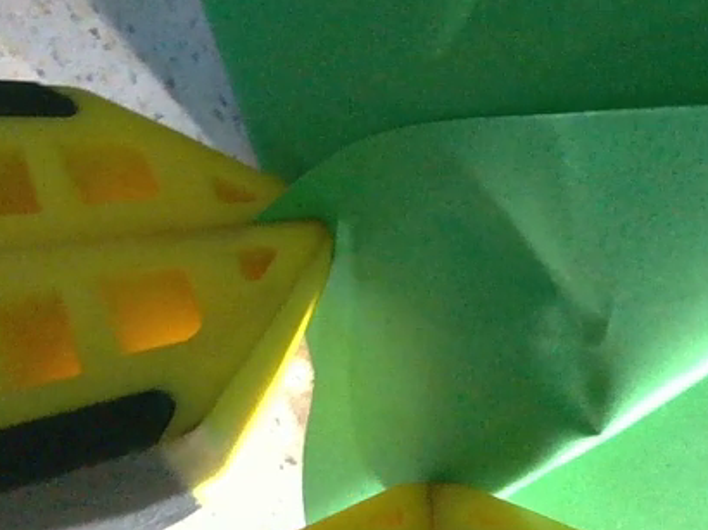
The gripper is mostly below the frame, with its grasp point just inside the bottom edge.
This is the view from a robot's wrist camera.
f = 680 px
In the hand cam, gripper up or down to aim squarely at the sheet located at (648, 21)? up
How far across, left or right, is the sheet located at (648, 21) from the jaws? right by 18mm
